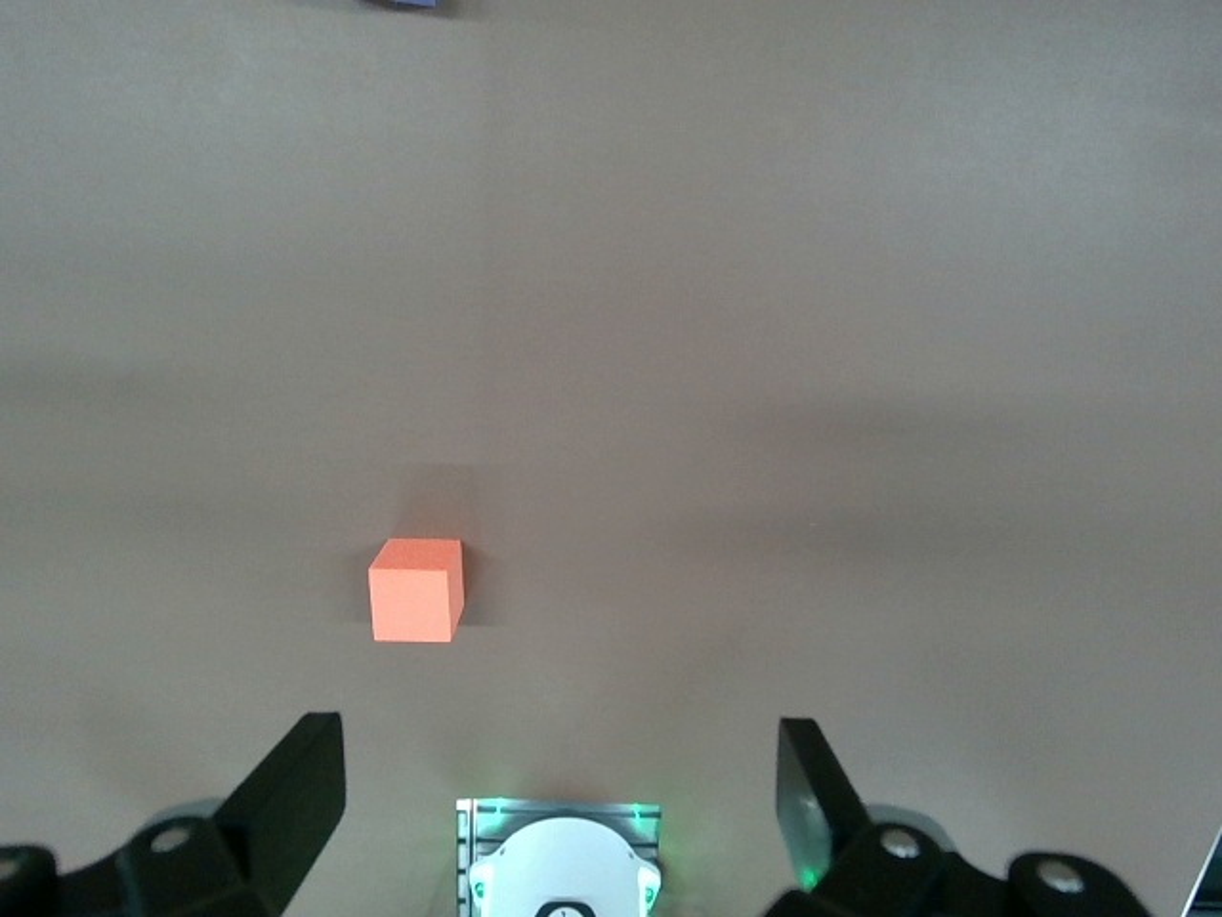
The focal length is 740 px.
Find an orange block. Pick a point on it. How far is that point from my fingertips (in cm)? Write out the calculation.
Where the fingertips would meet: pixel (567, 730), depth ~ 16.4 cm
Orange block: pixel (413, 572), depth ~ 56.2 cm
Forward = object depth - fingertip depth = 56.2 - 16.4 = 39.8 cm
Right of the fingertips ~ -14.3 cm
Down from the fingertips ~ 2.4 cm
Total distance = sqrt(forward**2 + right**2 + down**2) = sqrt(39.8**2 + (-14.3)**2 + 2.4**2) = 42.4 cm
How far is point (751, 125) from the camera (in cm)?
52.1
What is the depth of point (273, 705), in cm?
66.3
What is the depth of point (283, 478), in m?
0.59
